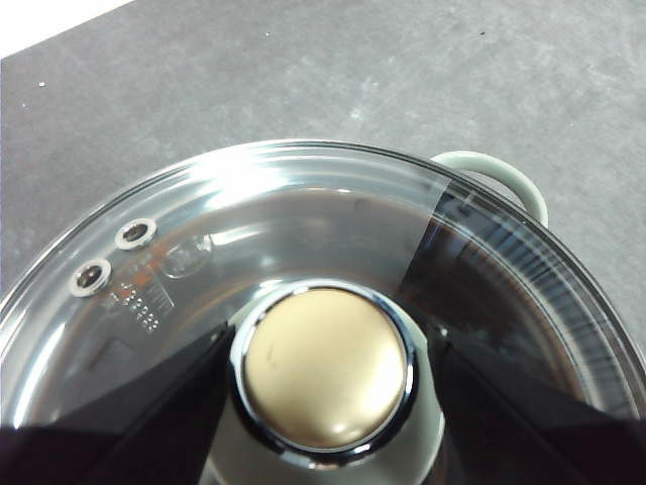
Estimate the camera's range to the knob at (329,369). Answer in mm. The depth is 115 mm.
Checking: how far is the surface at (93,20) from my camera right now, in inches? It's about 19.4 in away.
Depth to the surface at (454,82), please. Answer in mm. It's about 456 mm away.
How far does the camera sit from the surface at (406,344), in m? 0.119 m, roughly.
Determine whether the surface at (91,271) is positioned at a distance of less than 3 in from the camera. No.
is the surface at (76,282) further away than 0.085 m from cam Yes.
